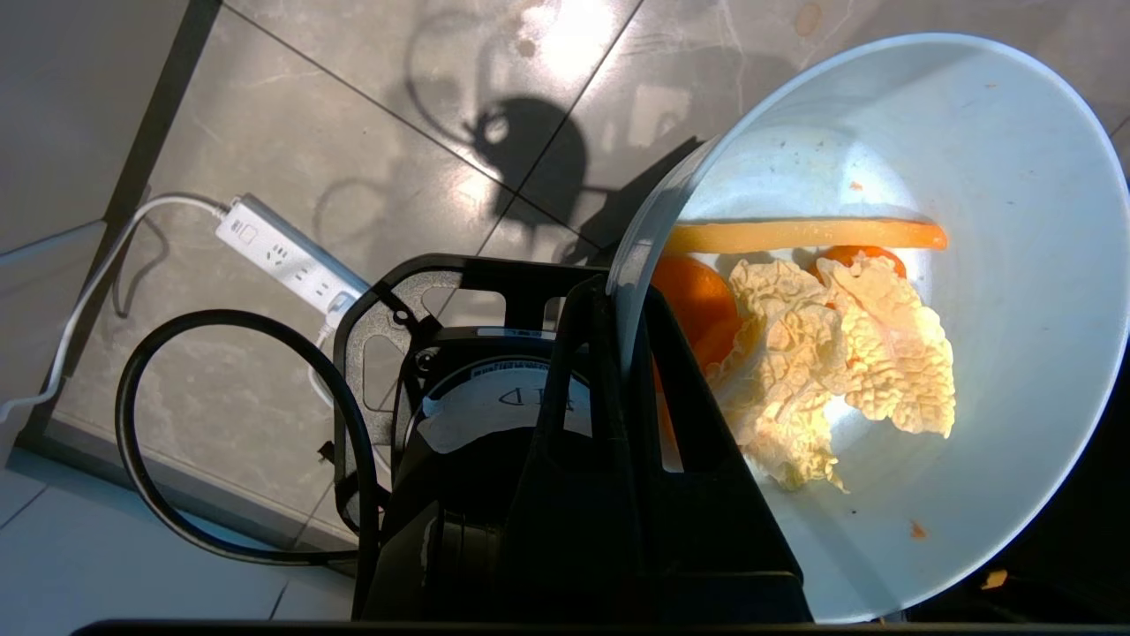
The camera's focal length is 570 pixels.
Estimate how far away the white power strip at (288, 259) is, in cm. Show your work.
Physical size ~ 6.3 cm
Edge pixels: (274, 277), (307, 236)
Size in the image = sqrt((307 - 274)**2 + (277 - 236)**2) = 53 px
Depth = focal length * physical size / size in the image = 570 * 6.3 / 53 = 67.8 cm
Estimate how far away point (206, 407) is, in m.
0.791
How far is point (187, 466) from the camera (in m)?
0.829
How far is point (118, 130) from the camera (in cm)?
52.7
